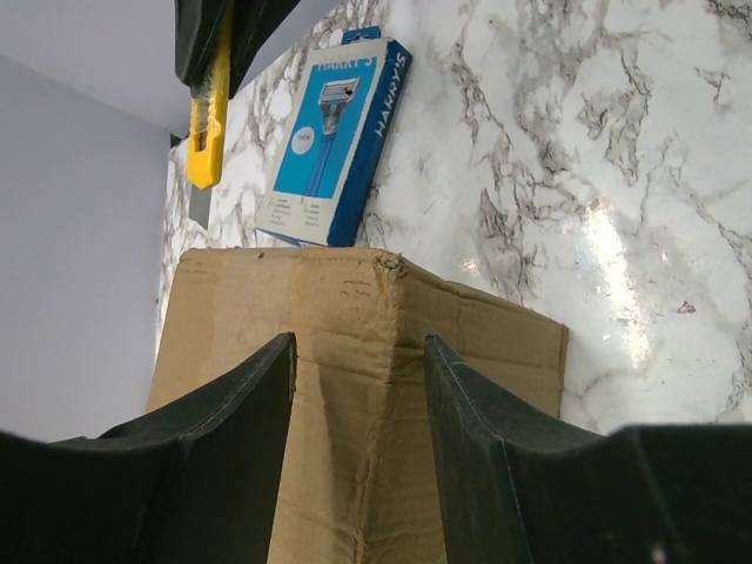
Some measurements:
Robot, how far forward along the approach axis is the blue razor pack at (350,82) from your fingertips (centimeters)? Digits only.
33.5
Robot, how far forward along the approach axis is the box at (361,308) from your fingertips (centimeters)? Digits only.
0.8
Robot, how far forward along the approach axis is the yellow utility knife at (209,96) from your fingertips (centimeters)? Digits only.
12.7
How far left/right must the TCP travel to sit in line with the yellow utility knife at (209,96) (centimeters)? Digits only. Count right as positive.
-7.4
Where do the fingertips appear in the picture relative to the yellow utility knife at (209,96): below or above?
below
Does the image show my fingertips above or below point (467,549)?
above
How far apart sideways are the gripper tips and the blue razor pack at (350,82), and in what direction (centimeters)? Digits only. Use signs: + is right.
-2.0
